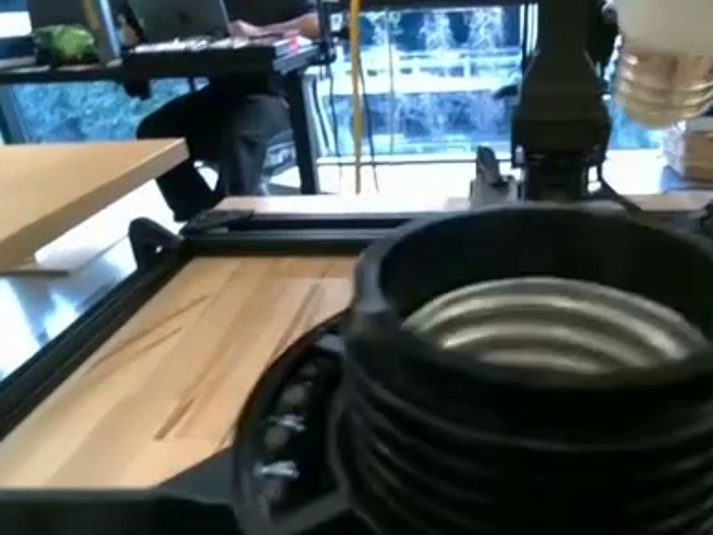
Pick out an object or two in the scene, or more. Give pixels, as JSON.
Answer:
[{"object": "black threaded socket", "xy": [563, 363]}]

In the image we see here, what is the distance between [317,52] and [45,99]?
155.8 cm

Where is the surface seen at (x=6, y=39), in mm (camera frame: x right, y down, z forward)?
(-1154, -760, 2174)

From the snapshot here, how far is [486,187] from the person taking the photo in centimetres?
67.1

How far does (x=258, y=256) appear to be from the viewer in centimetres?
62.8

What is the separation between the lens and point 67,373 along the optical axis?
1.534ft

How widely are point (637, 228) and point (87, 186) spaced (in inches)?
27.38

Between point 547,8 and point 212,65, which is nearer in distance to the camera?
point 547,8

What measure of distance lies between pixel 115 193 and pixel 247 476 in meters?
0.712

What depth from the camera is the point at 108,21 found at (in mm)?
2061

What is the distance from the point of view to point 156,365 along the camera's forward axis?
1.525 ft

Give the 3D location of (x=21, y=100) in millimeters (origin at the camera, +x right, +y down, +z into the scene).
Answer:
(-1578, -794, 3093)

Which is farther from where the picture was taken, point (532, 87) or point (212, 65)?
point (212, 65)

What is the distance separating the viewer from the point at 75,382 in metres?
0.457

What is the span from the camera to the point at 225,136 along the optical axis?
233.0 centimetres

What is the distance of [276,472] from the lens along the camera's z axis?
0.065 metres

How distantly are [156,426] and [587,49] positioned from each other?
0.438 metres

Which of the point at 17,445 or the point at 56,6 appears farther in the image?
the point at 56,6
